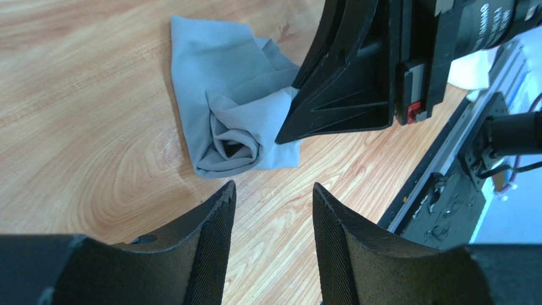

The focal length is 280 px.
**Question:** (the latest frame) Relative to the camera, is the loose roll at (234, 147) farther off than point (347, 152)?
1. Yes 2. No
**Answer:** 2.

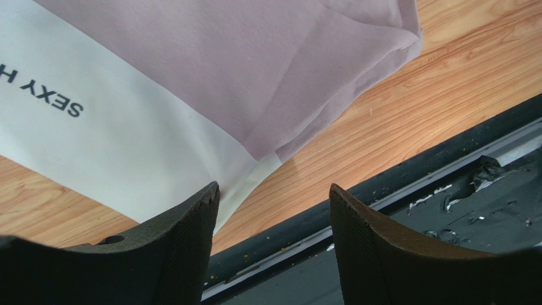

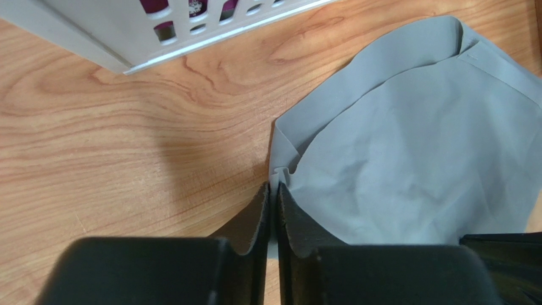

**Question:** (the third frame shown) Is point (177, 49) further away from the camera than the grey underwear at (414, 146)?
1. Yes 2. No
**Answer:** 2.

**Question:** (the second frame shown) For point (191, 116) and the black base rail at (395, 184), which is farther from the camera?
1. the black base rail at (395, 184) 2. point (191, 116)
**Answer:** 1.

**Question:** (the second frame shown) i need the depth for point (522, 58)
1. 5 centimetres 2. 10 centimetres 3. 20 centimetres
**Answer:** 3.

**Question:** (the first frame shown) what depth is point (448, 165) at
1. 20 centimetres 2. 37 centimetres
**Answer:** 2.

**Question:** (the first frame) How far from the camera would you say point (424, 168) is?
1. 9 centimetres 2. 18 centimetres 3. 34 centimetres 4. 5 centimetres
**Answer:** 3.

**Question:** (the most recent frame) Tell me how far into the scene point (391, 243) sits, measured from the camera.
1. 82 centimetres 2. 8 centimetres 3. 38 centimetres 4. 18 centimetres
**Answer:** 4.

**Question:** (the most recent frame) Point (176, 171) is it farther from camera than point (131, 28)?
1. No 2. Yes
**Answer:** 2.

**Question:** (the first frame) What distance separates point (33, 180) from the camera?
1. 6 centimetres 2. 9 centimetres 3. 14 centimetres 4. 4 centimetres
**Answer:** 3.

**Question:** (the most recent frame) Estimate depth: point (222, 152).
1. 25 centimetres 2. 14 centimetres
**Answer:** 2.

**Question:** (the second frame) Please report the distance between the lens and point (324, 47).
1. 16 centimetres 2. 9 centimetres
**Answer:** 1.

